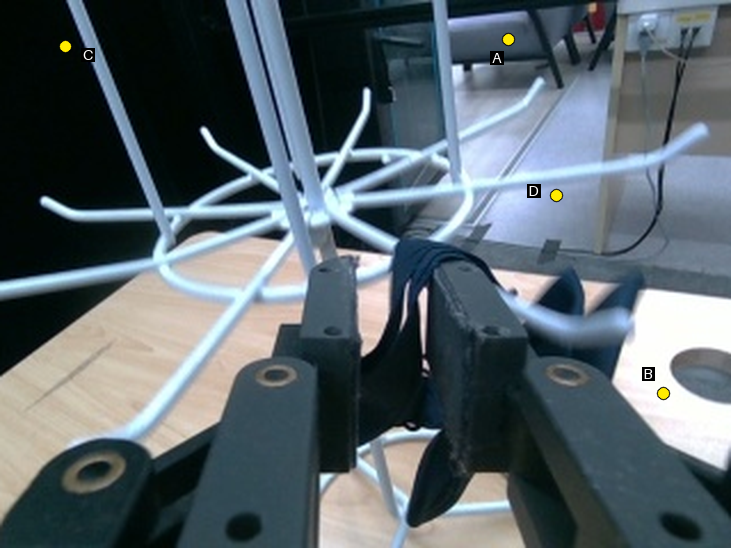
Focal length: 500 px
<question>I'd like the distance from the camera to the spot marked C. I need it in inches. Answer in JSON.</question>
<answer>{"value_in": 39.6}</answer>
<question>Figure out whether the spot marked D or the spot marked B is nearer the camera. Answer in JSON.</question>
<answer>{"value": "spot marked B"}</answer>
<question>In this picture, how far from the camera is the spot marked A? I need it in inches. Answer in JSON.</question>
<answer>{"value_in": 109.7}</answer>
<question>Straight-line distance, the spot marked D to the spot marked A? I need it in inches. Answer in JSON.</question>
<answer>{"value_in": 55.0}</answer>
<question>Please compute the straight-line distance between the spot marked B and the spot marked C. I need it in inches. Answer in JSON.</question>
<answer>{"value_in": 47.2}</answer>
